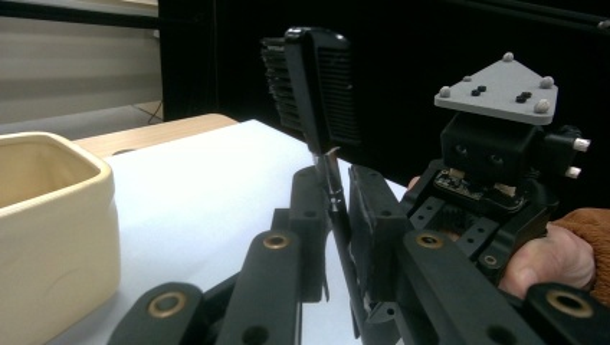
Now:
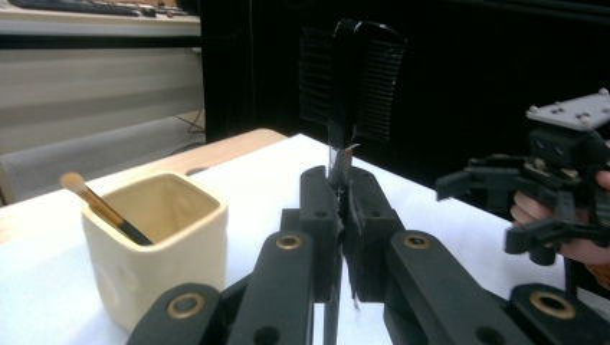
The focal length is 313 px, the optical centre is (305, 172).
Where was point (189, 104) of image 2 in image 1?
[146, 93]
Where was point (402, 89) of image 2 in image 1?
[367, 83]
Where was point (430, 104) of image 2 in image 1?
[395, 99]
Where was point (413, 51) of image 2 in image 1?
[379, 44]
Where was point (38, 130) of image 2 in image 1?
out of view
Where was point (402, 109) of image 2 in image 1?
[367, 104]
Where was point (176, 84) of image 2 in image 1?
[133, 70]
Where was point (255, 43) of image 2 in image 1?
[219, 30]
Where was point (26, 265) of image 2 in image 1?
out of view
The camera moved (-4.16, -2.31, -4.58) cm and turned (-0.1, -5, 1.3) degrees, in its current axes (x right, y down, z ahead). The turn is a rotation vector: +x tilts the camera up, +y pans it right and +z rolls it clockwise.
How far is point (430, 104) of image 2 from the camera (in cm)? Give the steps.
Same point in image 1: (395, 99)
Lens distortion: small
Corrected for the turn = (395, 99) rotated by (0.1, 5, -1.3) degrees = (424, 94)
Parallax in y = 94 - 104 = -10 px
Pixels from centre = 94 - 172 = -78 px
Depth = (focal length * move down - pixels from centre * move ahead) / parallax = (313 * (-2.31) - (-78) * (-4.58)) / (-10) = (-723.03 - 357.24) / (-10) = -1080.27 / (-10) = 108.0 cm
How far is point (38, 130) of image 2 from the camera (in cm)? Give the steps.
Same point in image 1: out of view, so can't triangulate
Estimated depth ≈ 121.2 cm
